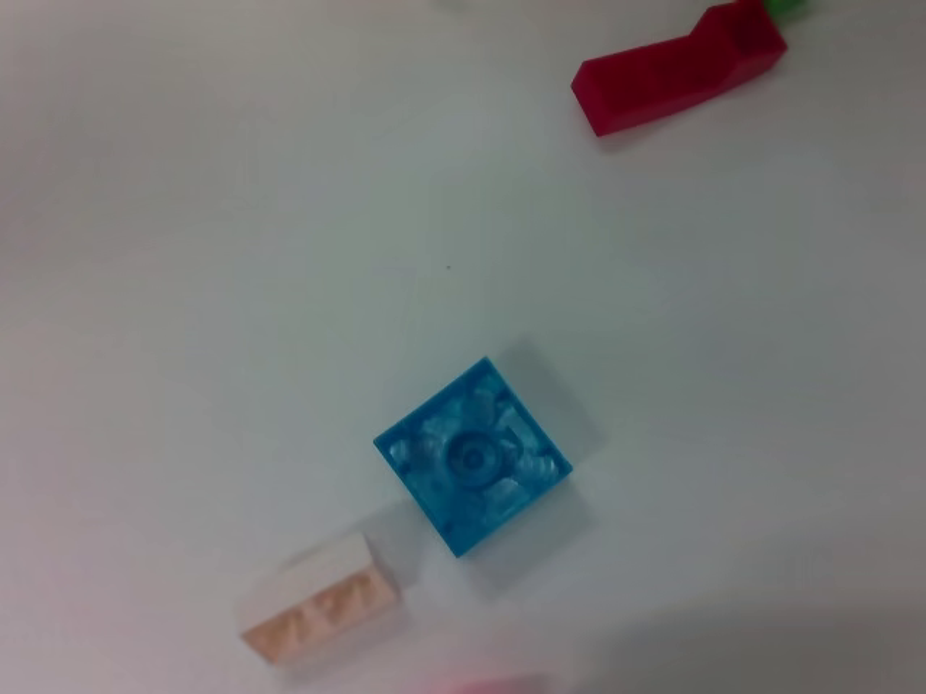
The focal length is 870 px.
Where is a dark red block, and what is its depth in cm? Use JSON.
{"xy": [647, 83], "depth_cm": 20.4}
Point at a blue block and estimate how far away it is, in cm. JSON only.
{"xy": [470, 454], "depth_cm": 18.4}
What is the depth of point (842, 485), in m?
0.19
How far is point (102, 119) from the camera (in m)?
0.22
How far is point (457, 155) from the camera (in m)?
0.21
